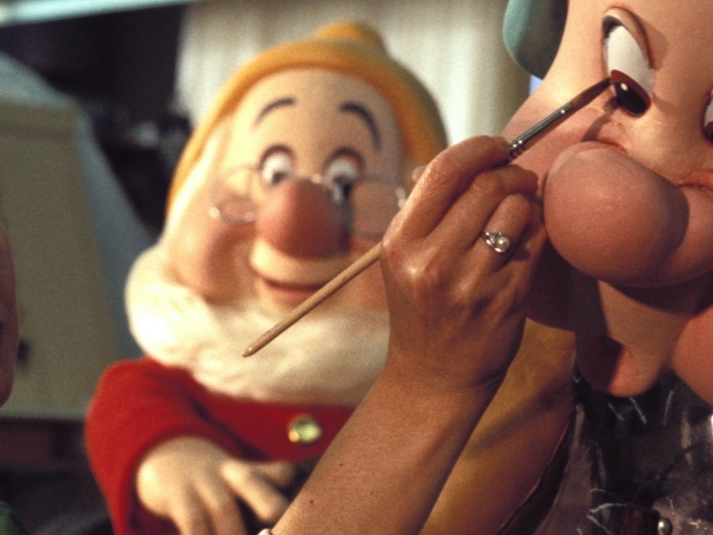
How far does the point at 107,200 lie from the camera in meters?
3.02

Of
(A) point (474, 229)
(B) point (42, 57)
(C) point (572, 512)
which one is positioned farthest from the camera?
(B) point (42, 57)

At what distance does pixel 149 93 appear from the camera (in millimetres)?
6173

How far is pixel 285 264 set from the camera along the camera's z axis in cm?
128

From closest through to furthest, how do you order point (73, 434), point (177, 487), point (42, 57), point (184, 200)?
point (177, 487) → point (184, 200) → point (73, 434) → point (42, 57)

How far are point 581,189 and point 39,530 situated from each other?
95 cm

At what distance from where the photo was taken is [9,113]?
2.60m

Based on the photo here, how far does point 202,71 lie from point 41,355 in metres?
3.65

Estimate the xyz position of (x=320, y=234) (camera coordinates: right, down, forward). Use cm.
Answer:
(-4, -3, 125)

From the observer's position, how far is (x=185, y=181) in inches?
55.5

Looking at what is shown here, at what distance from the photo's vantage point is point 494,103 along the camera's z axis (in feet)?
16.1

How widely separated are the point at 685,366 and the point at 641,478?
0.30ft

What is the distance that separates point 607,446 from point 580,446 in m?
0.02

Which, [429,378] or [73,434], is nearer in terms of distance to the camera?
[429,378]

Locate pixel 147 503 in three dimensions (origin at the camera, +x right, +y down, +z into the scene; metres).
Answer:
(-0.20, 0.22, 1.16)

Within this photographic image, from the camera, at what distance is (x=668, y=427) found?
70 cm

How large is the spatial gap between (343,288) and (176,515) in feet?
1.18

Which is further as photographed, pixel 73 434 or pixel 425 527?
pixel 73 434

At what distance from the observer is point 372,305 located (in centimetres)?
130

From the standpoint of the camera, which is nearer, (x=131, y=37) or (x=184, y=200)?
(x=184, y=200)

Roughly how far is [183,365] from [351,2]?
434 centimetres

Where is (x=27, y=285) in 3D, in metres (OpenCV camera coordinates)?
(-0.68, 0.04, 2.52)

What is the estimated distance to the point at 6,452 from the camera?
79.4 inches
